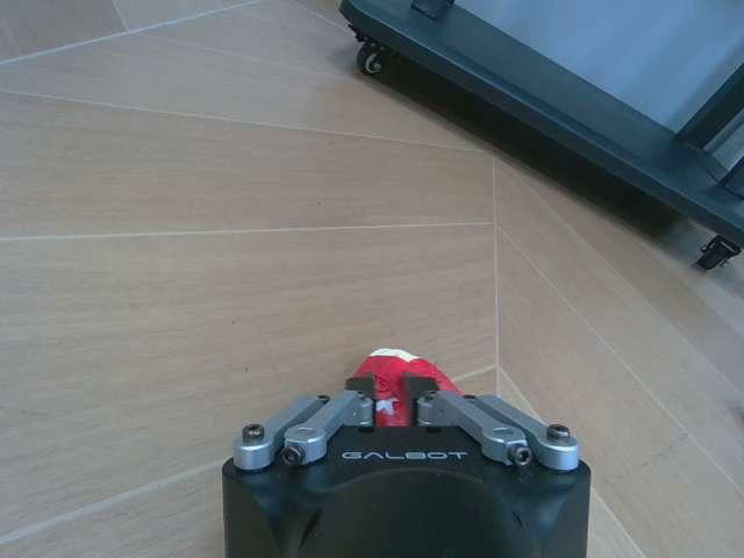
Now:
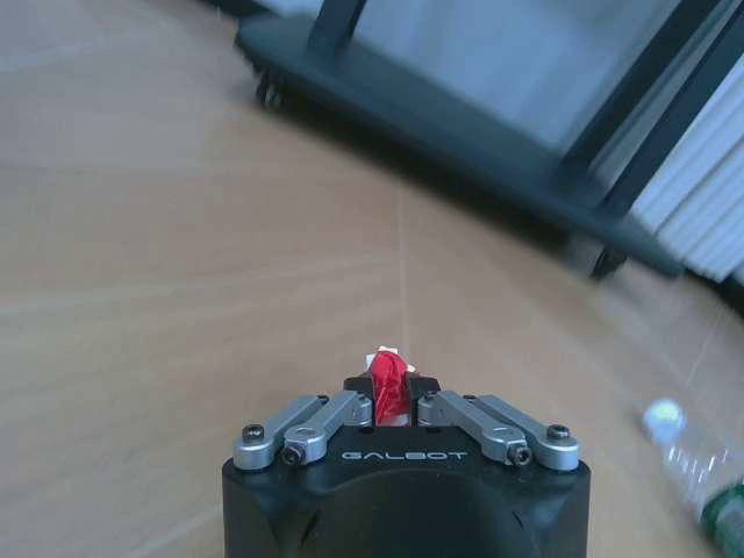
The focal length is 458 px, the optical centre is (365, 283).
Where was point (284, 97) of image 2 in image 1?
[384, 62]
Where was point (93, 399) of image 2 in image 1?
[213, 321]
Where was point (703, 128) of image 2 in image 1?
out of view
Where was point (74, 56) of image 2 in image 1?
[195, 18]
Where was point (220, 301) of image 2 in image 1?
[321, 249]
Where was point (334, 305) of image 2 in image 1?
[426, 264]
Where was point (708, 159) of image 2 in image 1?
out of view
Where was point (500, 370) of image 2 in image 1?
[591, 346]
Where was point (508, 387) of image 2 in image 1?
[599, 364]
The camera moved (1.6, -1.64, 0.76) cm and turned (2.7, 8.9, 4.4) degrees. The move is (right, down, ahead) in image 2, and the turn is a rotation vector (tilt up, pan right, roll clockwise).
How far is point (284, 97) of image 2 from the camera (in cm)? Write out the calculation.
Match in image 1: (384, 62)
Lens distortion: small
Without the rotation = (384, 62) rotated by (-2.7, -8.9, -4.4) degrees = (297, 88)
Parallax in x = 297 - 284 = 13 px
Pixels from centre = 297 - 365 = -68 px
Depth = (focal length * move right - pixels from centre * move ahead) / parallax = (458 * 1.6 - (-68) * 0.76) / 13 = (732.8 - (-51.68)) / 13 = 784.48 / 13 = 60.3 cm
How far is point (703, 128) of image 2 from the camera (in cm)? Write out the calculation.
Match in image 1: out of view, so can't triangulate
Depth ~ 83.3 cm
